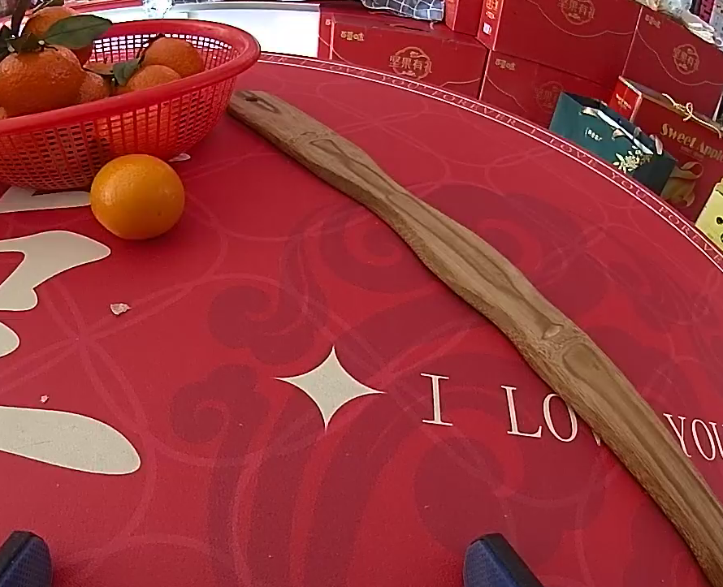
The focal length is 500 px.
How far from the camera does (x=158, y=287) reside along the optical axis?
6.39 inches

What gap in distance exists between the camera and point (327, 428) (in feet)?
0.437

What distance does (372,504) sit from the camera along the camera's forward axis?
0.390ft

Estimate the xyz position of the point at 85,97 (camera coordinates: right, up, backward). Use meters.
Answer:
(-0.121, 0.099, -0.198)

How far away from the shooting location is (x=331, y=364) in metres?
0.150

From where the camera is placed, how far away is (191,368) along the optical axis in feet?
0.459

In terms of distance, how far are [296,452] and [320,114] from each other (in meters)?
0.223

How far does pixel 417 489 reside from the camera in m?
0.125

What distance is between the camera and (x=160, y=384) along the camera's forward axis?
0.134 metres

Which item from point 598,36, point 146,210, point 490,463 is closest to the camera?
point 490,463

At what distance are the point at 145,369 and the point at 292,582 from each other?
0.248 feet

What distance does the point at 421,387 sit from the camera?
5.90 inches

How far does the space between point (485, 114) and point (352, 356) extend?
0.259 meters

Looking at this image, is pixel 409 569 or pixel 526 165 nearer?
pixel 409 569

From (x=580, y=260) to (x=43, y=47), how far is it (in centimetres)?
25.8

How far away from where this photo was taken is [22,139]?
0.523 ft

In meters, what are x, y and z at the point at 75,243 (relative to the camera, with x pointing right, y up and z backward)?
(-0.110, 0.024, -0.175)

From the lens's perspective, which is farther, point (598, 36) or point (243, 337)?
point (598, 36)

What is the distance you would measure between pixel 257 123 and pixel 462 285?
14.5 cm

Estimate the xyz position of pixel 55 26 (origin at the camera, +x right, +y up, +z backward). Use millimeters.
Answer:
(-133, 138, -184)

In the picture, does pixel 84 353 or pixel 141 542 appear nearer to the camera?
pixel 141 542

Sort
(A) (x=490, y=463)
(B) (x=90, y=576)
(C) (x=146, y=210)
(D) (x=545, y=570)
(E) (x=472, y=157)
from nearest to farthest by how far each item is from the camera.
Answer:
(B) (x=90, y=576) < (D) (x=545, y=570) < (A) (x=490, y=463) < (C) (x=146, y=210) < (E) (x=472, y=157)

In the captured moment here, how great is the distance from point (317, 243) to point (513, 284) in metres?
0.075
